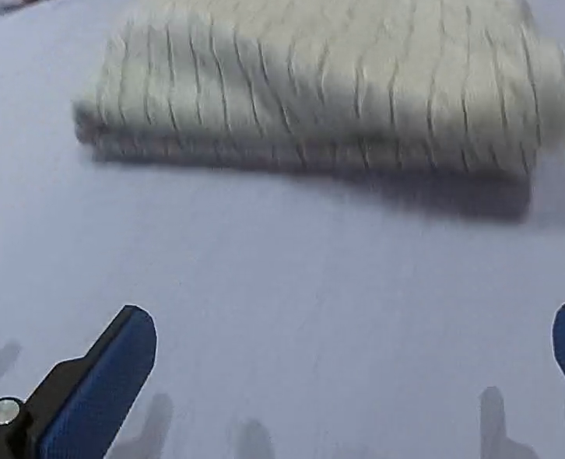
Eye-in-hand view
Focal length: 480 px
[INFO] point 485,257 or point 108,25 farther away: point 108,25
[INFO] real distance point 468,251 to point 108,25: 13.7 inches
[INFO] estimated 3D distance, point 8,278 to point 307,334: 6.0 inches
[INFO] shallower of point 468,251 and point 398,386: point 398,386
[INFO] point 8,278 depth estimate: 8.4 inches
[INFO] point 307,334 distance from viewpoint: 6.7 inches
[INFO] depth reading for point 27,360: 7.1 inches
